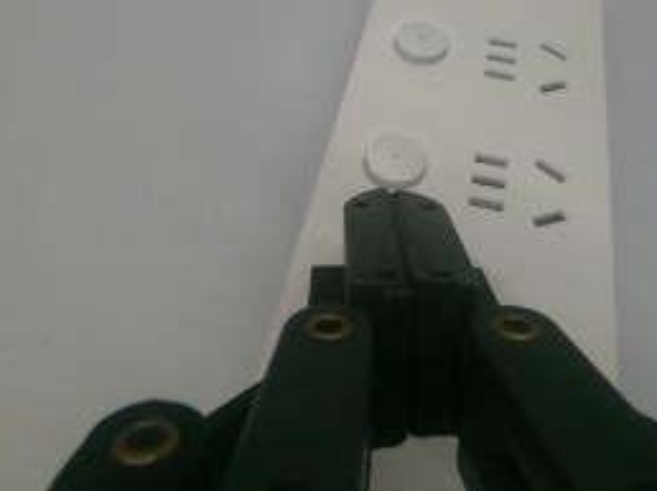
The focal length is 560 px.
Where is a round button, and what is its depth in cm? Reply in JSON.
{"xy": [398, 159], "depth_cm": 13.4}
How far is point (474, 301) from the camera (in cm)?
7.4
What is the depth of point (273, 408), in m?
0.06
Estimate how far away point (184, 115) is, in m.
0.18
